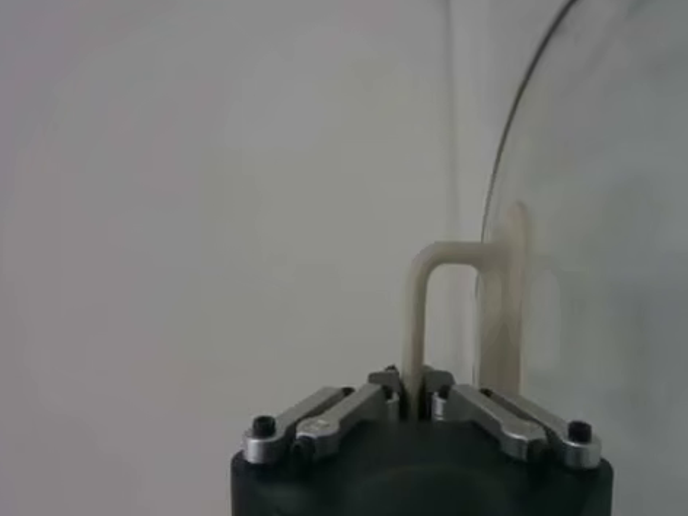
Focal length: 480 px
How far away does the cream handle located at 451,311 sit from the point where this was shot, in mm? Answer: ~533 millimeters
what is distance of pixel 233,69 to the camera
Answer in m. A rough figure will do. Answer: ~0.54 meters
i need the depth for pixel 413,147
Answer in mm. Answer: ~540 millimeters
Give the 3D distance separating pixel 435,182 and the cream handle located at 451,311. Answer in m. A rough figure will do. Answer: ~0.15 meters
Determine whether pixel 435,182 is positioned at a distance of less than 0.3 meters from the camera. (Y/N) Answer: N
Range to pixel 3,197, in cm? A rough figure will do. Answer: ~57 centimeters
